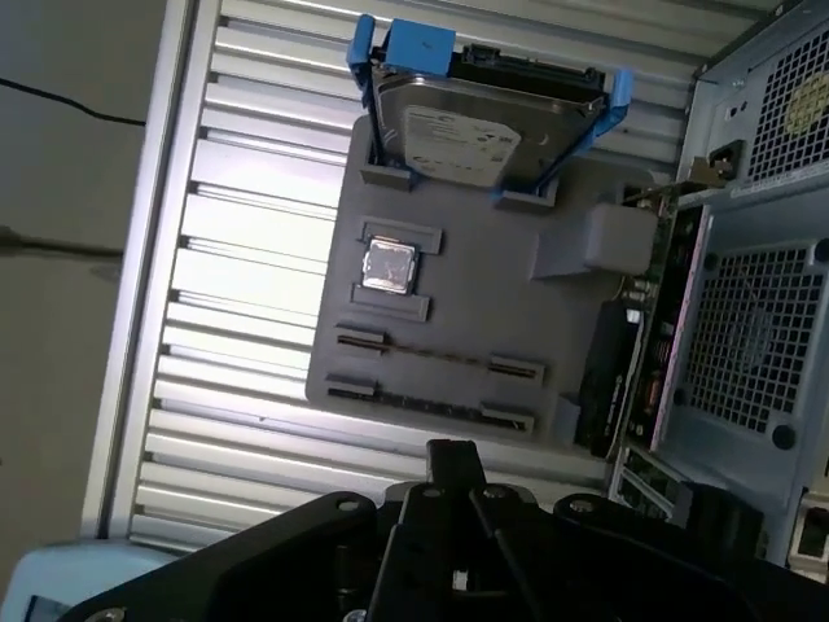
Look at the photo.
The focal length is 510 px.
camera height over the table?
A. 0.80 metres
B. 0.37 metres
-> B.
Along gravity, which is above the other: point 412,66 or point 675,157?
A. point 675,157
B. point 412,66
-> B.
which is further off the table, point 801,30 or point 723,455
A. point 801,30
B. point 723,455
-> B.
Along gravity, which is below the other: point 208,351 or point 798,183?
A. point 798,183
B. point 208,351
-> B.
